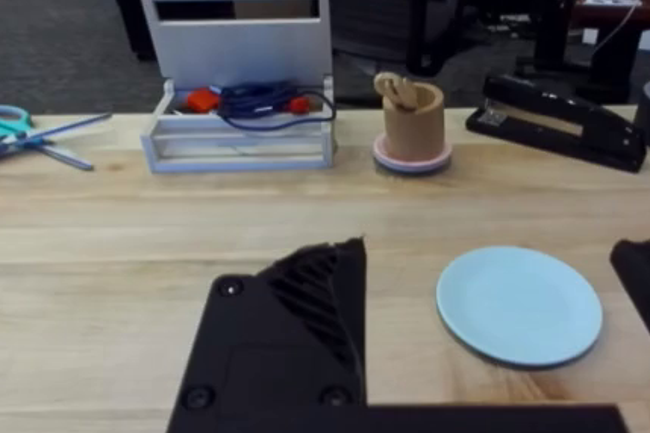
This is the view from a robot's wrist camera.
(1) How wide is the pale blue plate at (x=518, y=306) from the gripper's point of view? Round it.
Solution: Around 11 cm, I'd say.
